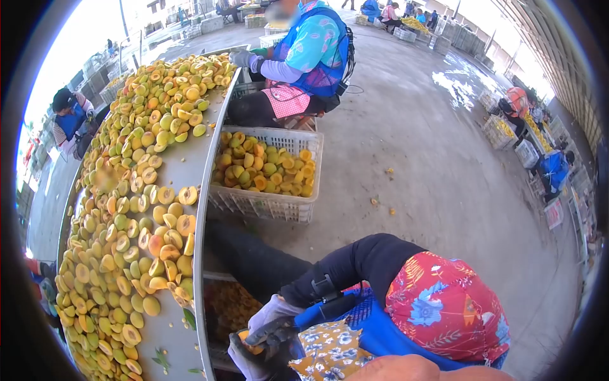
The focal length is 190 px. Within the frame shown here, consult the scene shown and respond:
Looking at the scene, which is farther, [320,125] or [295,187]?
[320,125]

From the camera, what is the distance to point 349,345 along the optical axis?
0.539 feet

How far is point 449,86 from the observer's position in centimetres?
215.5

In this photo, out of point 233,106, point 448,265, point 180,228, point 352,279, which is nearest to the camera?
point 448,265

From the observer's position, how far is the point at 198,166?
0.583 metres

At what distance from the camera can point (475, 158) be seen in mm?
1308

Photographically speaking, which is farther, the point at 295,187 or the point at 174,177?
the point at 295,187

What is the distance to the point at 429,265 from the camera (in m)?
0.170

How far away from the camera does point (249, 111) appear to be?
815 millimetres

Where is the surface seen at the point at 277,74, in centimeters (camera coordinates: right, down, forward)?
(-15.0, -48.1, 70.8)

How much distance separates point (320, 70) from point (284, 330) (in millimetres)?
908

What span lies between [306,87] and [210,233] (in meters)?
0.844

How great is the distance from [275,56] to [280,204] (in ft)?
2.347

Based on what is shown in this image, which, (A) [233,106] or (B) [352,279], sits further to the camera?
(A) [233,106]

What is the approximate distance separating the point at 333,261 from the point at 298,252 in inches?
22.36

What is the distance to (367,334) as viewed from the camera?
0.565 ft

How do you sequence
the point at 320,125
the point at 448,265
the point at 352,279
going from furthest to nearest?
the point at 320,125 > the point at 352,279 > the point at 448,265

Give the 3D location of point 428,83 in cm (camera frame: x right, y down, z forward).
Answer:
(156.0, -142.4, 199.3)

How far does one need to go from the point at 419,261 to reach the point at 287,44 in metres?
0.925

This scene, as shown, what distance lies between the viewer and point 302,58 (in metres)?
0.652

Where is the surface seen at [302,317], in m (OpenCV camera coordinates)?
(-0.025, 0.296, 0.377)

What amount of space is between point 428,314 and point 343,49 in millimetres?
937

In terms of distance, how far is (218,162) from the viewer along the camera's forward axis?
2.626 feet
